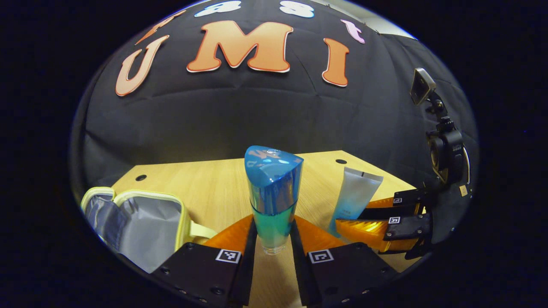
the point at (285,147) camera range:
64.0 centimetres
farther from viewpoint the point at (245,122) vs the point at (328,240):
The point at (245,122)
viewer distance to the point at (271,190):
7.9 centimetres
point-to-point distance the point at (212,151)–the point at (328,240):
55.3 centimetres
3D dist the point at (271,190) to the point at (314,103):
59.0 centimetres
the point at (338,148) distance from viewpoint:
71.0 centimetres
